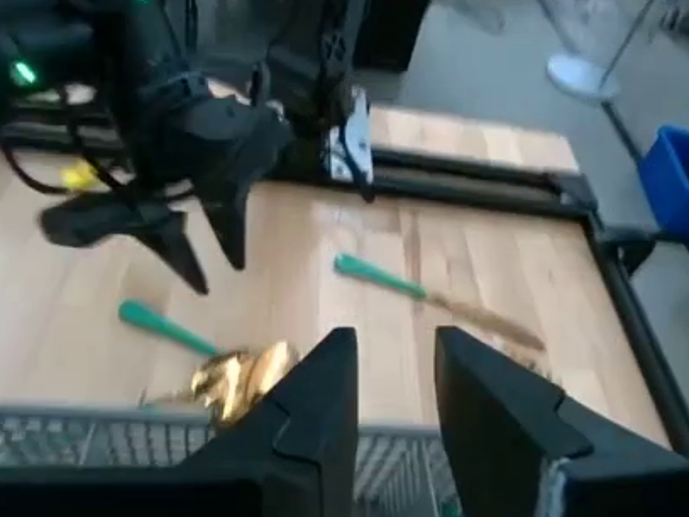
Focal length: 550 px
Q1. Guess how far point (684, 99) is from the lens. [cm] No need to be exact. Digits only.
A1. 308

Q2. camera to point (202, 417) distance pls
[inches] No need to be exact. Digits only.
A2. 13

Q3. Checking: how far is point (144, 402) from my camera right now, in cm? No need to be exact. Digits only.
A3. 45

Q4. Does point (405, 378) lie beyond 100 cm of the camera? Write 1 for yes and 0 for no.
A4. 0

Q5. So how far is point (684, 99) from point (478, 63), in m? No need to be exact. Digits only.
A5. 1.22

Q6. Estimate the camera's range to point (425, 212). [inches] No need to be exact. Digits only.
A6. 27

